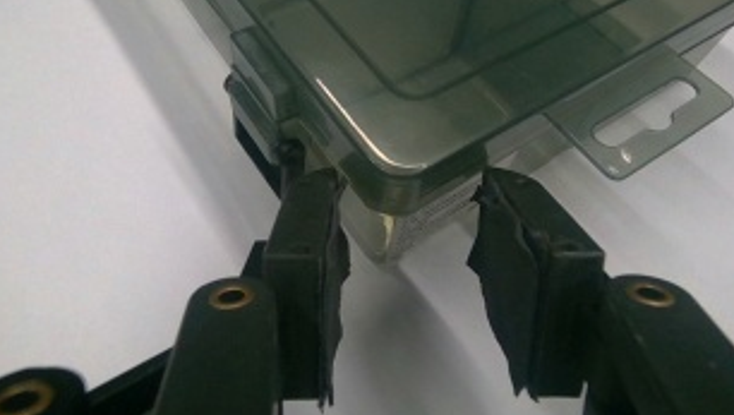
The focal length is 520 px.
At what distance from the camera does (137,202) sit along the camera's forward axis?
135 mm

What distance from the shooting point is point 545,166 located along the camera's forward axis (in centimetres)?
14.9

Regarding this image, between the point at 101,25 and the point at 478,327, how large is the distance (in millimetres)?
146

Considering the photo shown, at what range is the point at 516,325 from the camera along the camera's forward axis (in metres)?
0.077

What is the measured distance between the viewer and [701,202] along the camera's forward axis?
0.148 metres

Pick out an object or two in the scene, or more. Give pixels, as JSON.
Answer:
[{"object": "box", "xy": [423, 44]}]

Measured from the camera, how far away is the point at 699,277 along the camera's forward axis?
5.38 inches

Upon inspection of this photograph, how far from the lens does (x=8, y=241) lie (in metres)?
0.127

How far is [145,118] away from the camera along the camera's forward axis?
0.147 m

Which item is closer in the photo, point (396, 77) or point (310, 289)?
point (310, 289)

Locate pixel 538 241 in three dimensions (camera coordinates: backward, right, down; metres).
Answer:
(-0.072, 0.023, 0.005)

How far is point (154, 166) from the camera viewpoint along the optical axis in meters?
0.140

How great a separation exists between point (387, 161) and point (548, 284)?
2.9 centimetres

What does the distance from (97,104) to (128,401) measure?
11.5 cm

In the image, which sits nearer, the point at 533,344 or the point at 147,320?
the point at 533,344

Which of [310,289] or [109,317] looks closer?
[310,289]

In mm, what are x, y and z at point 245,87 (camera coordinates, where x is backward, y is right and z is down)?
(-101, -24, -24)

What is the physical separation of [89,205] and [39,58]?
5.7cm
